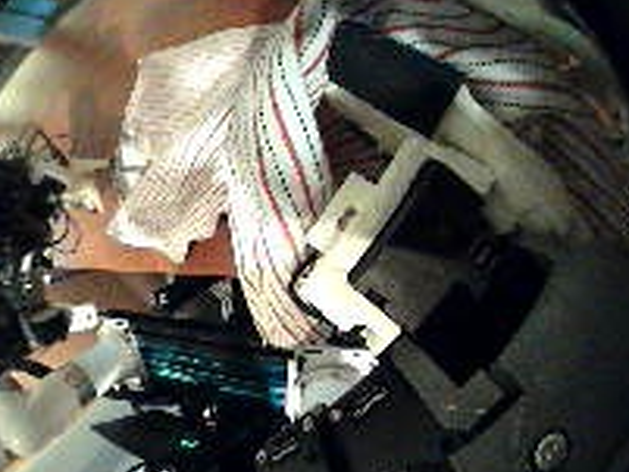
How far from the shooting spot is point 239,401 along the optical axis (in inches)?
14.08

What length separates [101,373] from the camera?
266 mm

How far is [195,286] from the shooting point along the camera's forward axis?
19.62 inches

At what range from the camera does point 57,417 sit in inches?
5.78

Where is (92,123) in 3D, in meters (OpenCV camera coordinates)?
(-0.340, -0.213, 0.260)

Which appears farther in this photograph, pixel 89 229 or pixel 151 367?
pixel 151 367

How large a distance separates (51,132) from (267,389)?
676 millimetres

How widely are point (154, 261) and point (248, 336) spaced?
0.191m

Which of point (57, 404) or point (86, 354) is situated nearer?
point (57, 404)

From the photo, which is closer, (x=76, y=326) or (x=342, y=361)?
(x=76, y=326)

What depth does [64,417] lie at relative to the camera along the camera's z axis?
158 millimetres

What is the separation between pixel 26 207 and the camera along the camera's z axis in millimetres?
89

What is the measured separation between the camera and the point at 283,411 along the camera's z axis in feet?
1.151

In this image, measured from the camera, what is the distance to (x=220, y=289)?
717 mm

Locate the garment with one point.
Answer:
(245, 145)

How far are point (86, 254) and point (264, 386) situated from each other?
410 mm

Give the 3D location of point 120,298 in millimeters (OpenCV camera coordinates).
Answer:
(-1194, 364, 1097)

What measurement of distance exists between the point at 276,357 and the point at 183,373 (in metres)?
0.212
